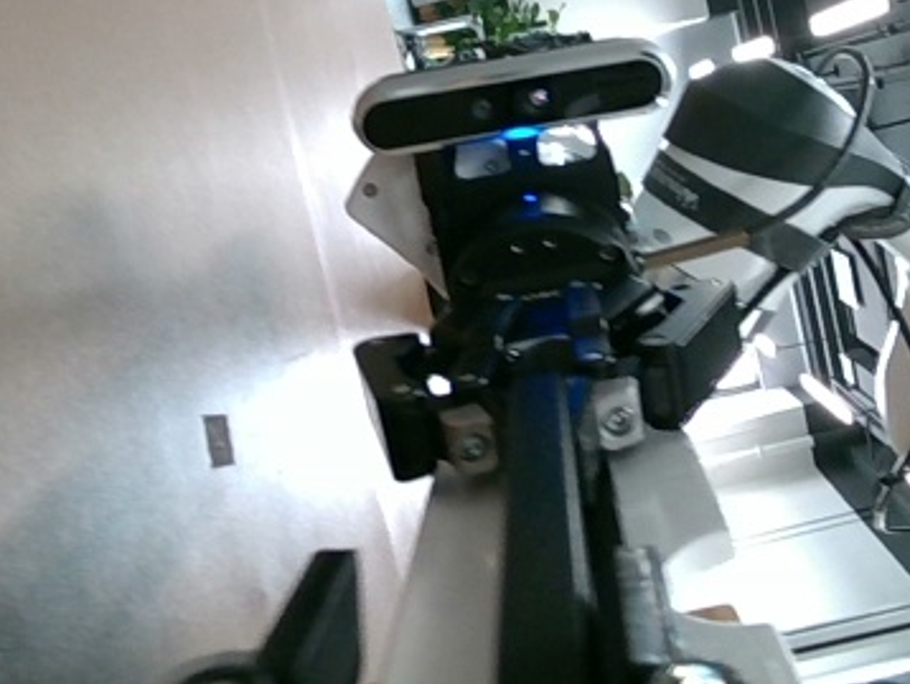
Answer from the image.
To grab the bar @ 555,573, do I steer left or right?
right
